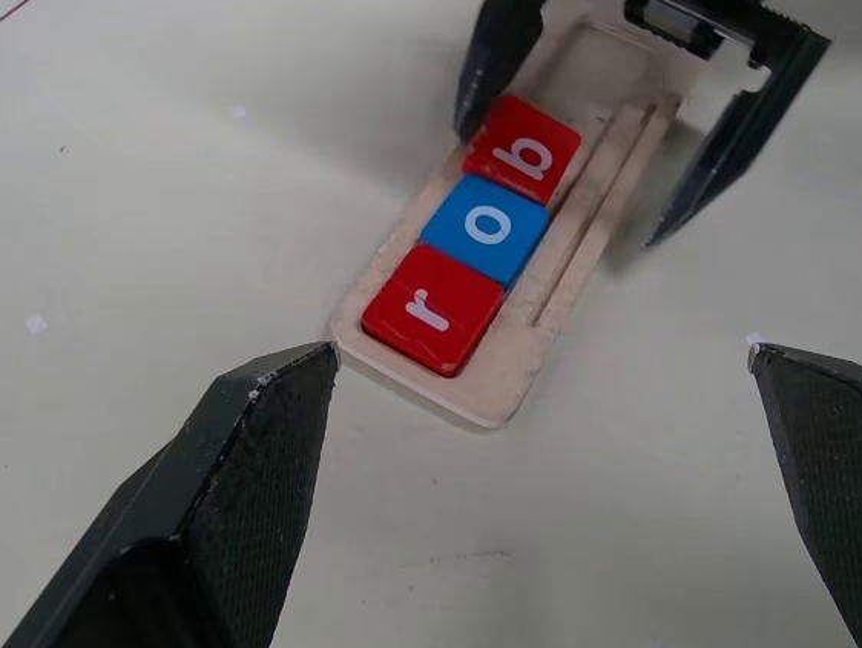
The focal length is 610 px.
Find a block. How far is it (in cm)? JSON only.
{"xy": [485, 224], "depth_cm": 18.5}
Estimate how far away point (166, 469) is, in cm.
6.4
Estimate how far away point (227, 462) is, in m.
0.065
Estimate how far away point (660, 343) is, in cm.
18.3
